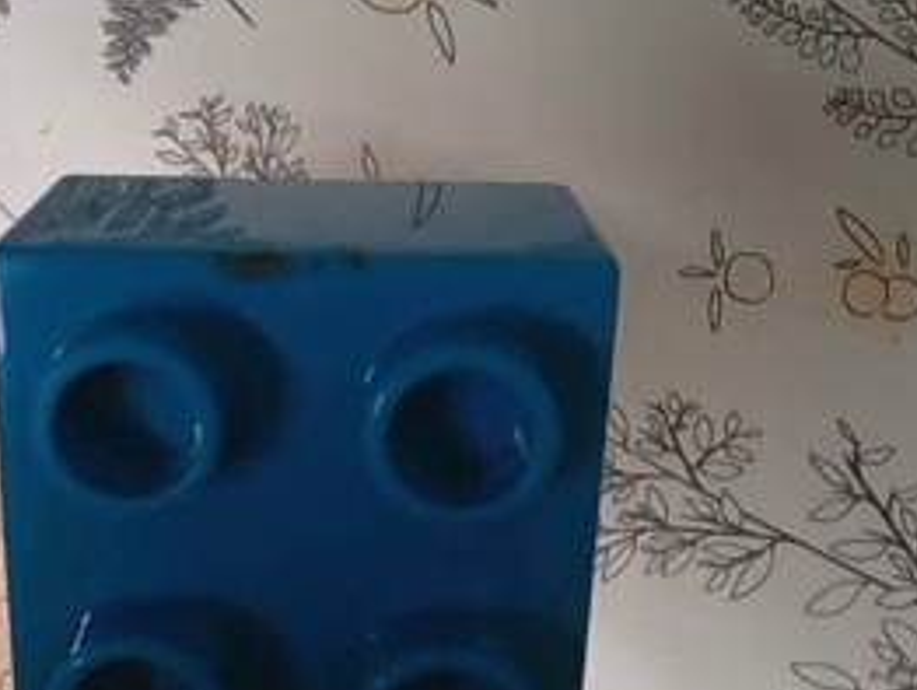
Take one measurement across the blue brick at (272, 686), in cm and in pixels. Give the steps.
True size ≈ 3.1 cm
Edges: (15, 686), (582, 686)
Apparent size = 582 − 15 = 567 px
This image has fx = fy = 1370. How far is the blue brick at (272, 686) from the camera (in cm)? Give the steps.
Distance from the camera = focal length × true size ÷ apparent size = 1370 × 3.1 ÷ 567 = 7.5 cm
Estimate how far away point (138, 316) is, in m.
0.07
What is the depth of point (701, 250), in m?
0.15
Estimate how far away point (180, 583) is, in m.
0.07
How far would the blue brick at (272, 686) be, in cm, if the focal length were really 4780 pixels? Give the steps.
Distance from the camera = focal length × true size ÷ apparent size = 4780 × 3.1 ÷ 567 = 26.1 cm
